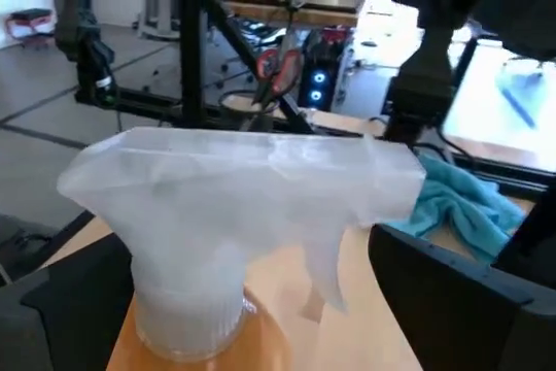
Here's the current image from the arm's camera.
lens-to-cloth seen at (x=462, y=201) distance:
41.3cm
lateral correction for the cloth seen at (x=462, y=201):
Right
